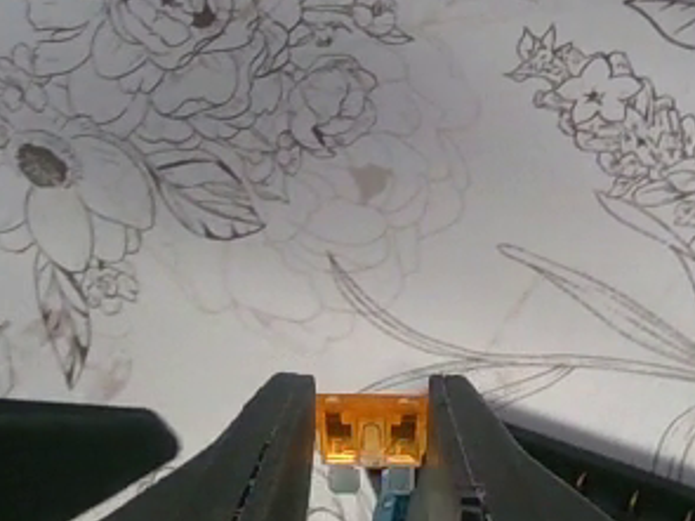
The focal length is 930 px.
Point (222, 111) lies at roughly 30.5 centimeters from the camera.
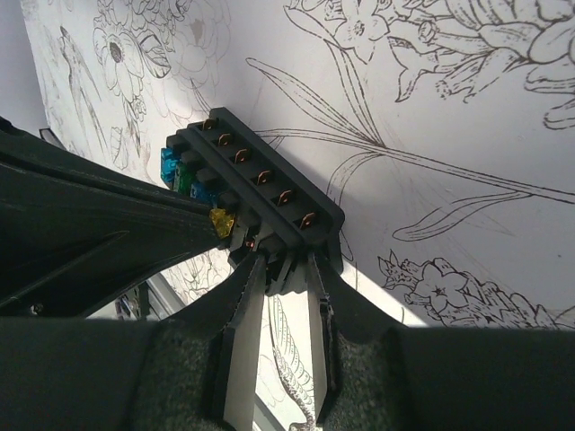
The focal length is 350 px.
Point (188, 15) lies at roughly 18.9 centimeters from the camera.
